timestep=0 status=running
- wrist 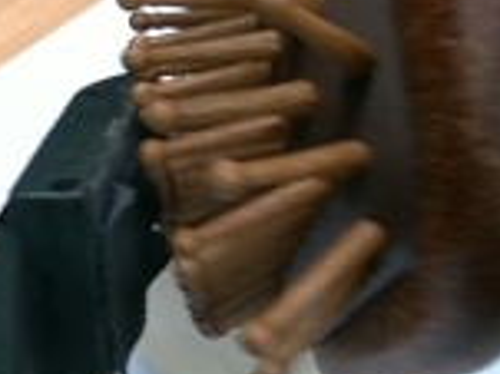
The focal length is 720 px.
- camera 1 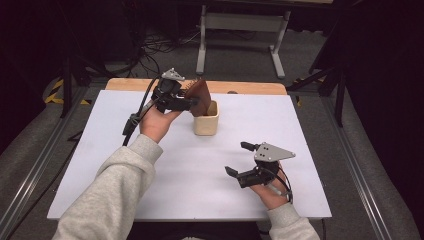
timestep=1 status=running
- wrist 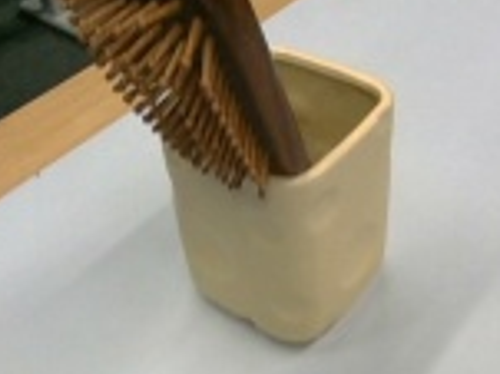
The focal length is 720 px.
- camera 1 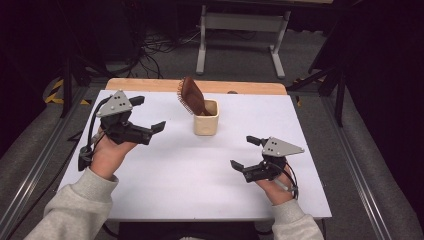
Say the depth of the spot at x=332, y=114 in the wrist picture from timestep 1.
34.3 centimetres

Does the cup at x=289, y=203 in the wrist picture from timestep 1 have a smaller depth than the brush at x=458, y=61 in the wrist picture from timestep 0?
no

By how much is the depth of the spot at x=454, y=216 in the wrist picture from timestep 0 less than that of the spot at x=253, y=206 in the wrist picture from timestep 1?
22.1 centimetres

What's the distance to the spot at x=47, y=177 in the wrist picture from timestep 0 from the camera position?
8.4 centimetres

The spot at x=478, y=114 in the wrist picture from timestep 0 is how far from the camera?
6.5 centimetres

